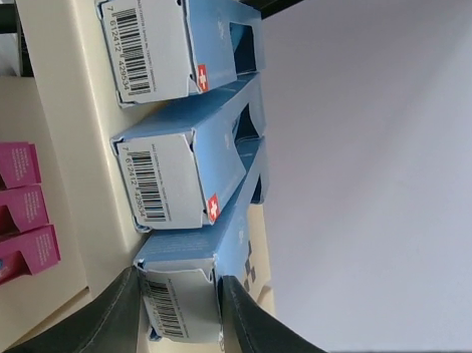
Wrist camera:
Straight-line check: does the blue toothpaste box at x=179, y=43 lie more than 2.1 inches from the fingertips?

Yes.

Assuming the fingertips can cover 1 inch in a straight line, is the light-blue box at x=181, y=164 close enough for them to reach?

No.

